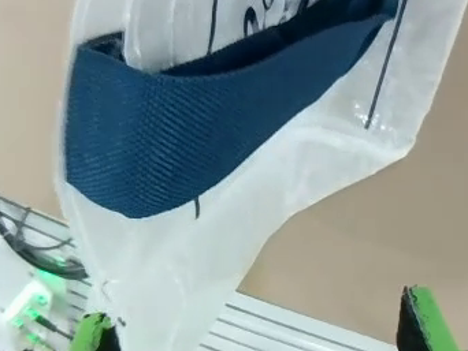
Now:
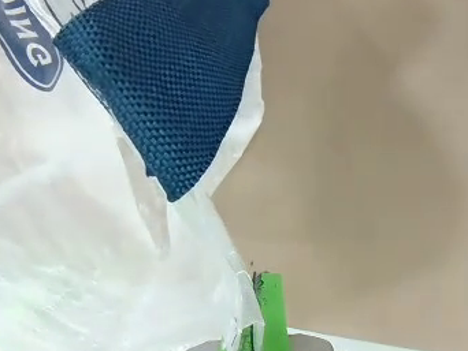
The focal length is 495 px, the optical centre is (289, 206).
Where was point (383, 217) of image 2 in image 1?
[374, 219]
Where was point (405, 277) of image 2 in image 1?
[391, 278]
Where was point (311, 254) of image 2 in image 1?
[306, 245]
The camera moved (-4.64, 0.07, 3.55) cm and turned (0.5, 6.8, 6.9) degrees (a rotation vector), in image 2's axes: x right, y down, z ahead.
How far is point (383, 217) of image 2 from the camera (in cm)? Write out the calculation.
Match in image 1: (374, 219)
Lens distortion: small
With the camera's turn undone = (374, 219) rotated by (-0.5, -6.8, -6.9) degrees = (316, 216)
Shift in x = 316 − 383 = -67 px
Pixels from centre = 316 − 289 = 27 px
Depth = (focal length × move right − pixels from centre × move ahead) / shift = (495 × (-4.64) − 27 × 3.55) / (-67) = (-2296.8 − 95.85) / (-67) = -2392.65 / (-67) = 35.7 cm
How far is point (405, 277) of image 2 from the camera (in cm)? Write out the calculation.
Match in image 1: (391, 278)
Lens distortion: small
With the camera's turn undone = (391, 278) rotated by (-0.5, -6.8, -6.9) degrees = (339, 272)
Shift in x = 339 − 405 = -66 px
Pixels from centre = 339 − 289 = 50 px
Depth = (focal length × move right − pixels from centre × move ahead) / shift = (495 × (-4.64) − 50 × 3.55) / (-66) = (-2296.8 − 177.5) / (-66) = -2474.3 / (-66) = 37.5 cm
